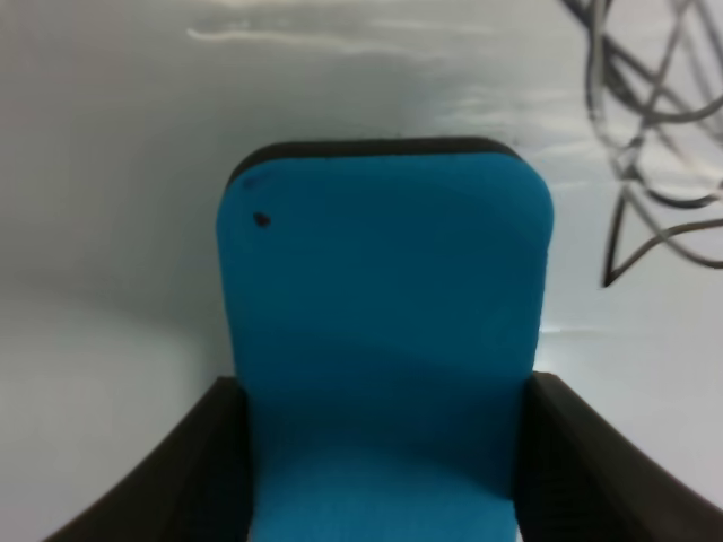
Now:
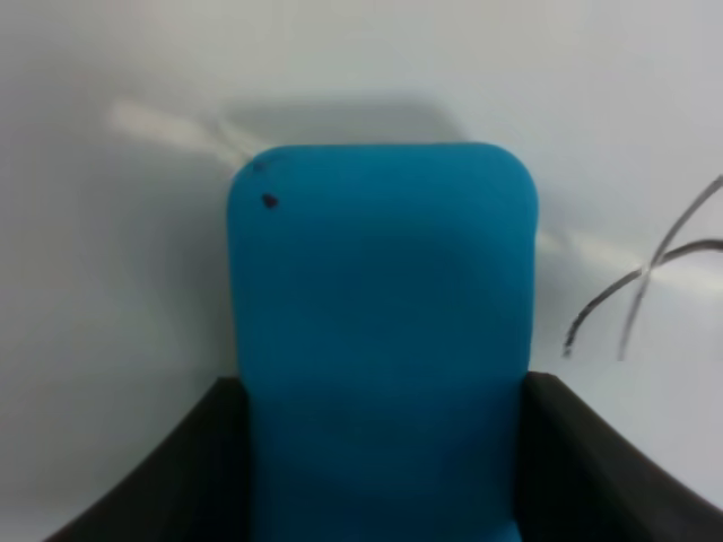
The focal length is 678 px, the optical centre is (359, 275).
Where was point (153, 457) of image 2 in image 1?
on the gripper
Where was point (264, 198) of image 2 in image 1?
moved
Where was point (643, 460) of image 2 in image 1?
on the gripper
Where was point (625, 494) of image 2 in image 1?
on the gripper
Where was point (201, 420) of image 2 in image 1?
on the gripper
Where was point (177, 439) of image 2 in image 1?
on the gripper
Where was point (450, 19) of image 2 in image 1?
out of view
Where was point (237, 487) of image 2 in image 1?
on the gripper
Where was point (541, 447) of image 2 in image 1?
on the gripper
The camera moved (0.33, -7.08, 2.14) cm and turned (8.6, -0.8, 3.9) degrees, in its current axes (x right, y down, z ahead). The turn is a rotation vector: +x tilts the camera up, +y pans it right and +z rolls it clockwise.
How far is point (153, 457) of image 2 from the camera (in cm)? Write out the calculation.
In image 1: it moves with the camera, so can't triangulate
Depth by eye ≈ 8.9 cm
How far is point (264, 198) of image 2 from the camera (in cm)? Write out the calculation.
In image 1: it moved, so can't triangulate
Depth by eye ≈ 10.5 cm
